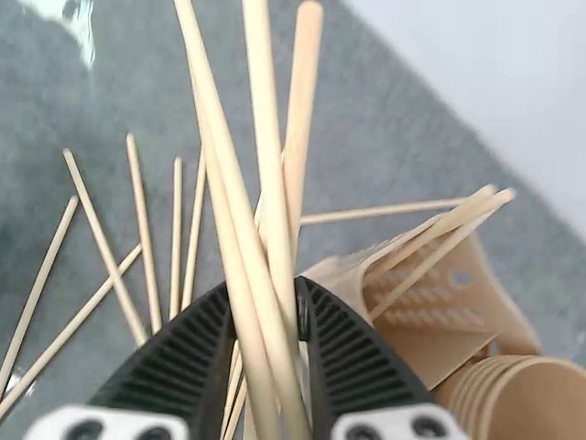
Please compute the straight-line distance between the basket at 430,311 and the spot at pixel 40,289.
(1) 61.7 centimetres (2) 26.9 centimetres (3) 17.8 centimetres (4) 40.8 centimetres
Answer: (2)
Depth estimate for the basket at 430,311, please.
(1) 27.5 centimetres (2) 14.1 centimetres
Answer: (1)
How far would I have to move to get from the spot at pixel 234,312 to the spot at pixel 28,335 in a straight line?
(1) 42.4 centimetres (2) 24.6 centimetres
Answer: (2)
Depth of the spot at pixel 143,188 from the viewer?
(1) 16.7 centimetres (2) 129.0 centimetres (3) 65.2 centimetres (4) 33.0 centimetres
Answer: (4)
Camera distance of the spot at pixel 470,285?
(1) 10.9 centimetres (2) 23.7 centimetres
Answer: (2)
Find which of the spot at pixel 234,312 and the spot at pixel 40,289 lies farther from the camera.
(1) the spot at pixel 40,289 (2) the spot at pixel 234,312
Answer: (1)
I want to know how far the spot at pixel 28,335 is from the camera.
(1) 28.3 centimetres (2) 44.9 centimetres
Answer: (1)
